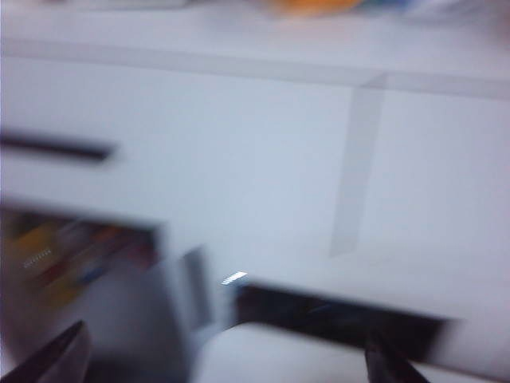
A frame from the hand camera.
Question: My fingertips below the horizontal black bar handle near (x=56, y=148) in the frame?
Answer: yes

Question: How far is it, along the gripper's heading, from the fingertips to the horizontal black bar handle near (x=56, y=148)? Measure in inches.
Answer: 10.6in

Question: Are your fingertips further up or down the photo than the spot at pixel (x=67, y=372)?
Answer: up

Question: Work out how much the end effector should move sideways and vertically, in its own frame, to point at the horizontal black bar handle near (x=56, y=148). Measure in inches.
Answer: left 7.9in and down 2.9in

